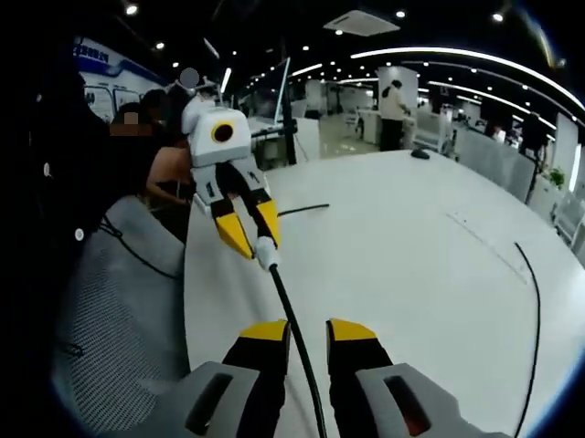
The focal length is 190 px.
> How far away from the viewer does the spot at pixel (257, 263) sit? Measure in inches. Don't use digits.
twelve inches
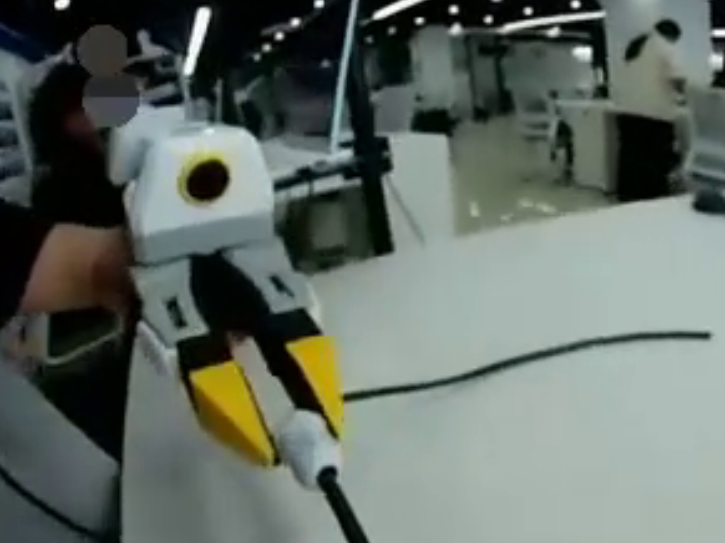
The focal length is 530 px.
> How far away from the viewer does the spot at pixel (384, 155) sit? Measure in inches. Don't use digits.
thirty-three inches
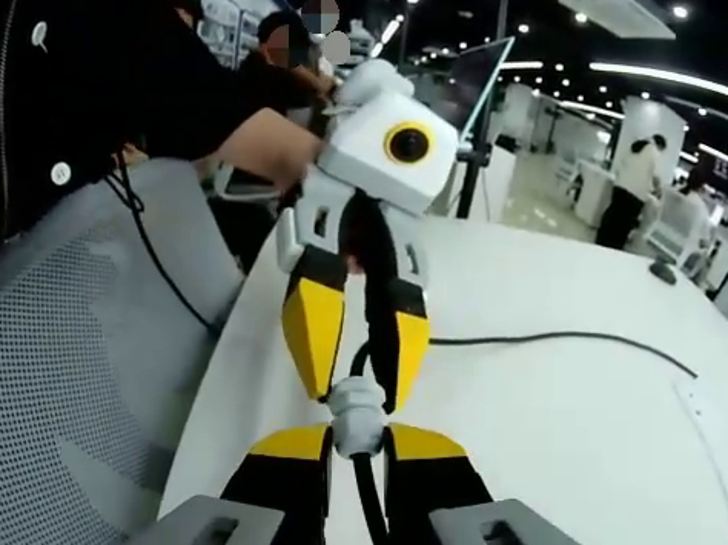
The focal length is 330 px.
> How far away from the viewer does the spot at pixel (140, 287) sit? Measure in inches. Don't use digits.
nine inches
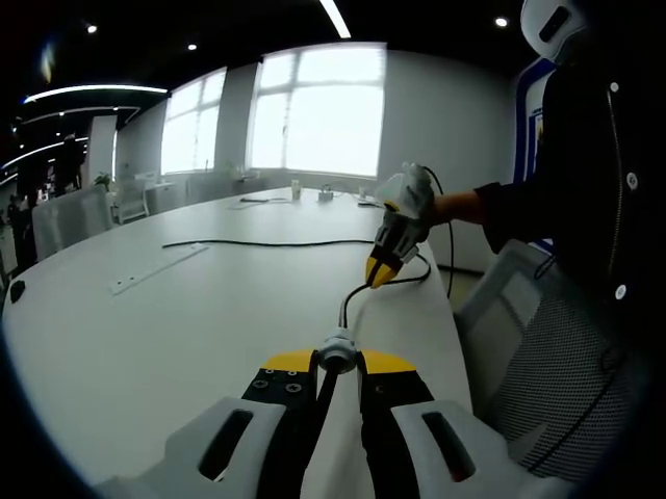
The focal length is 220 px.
> How far away from the viewer does the spot at pixel (361, 139) sit? Measure in inches. Don't use digits.
eighty-nine inches
